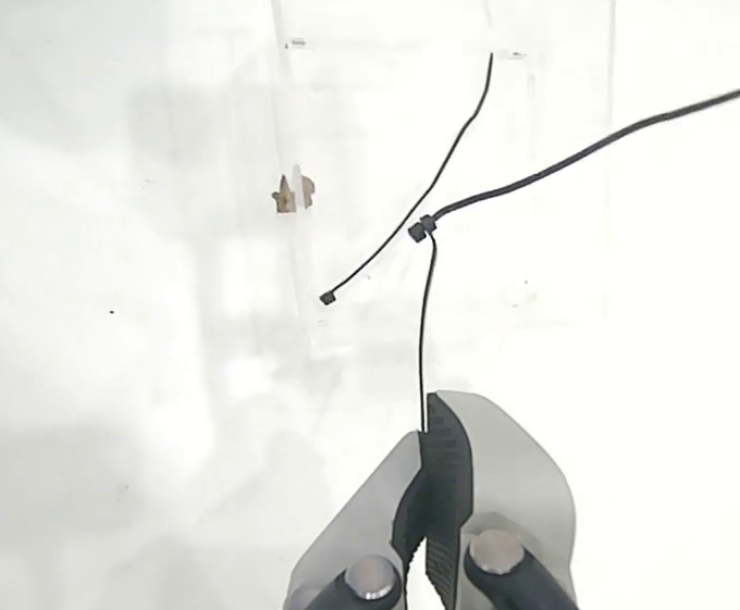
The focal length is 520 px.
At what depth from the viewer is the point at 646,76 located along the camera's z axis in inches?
8.21

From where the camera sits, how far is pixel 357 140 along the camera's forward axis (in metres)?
0.19

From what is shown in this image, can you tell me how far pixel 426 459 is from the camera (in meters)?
0.10

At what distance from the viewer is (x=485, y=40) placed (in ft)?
0.64

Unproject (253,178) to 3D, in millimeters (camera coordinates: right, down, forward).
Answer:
(-38, -38, 185)

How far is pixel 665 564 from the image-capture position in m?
0.23

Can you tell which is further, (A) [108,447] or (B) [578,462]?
(B) [578,462]

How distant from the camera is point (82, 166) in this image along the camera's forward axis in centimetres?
17.6

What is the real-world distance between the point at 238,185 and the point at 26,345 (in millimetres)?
81

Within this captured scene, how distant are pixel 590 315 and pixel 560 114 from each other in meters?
0.08

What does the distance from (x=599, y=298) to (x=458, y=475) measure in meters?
0.15

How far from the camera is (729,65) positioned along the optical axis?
216 millimetres

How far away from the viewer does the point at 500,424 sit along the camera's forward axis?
9.2 centimetres

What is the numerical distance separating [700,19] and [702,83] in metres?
0.02

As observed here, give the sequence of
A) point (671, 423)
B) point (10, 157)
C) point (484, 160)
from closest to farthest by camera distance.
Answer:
point (10, 157) < point (484, 160) < point (671, 423)

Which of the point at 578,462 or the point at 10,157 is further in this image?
the point at 578,462

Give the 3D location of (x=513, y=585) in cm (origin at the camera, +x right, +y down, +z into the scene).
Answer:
(1.9, 3.9, 6.7)
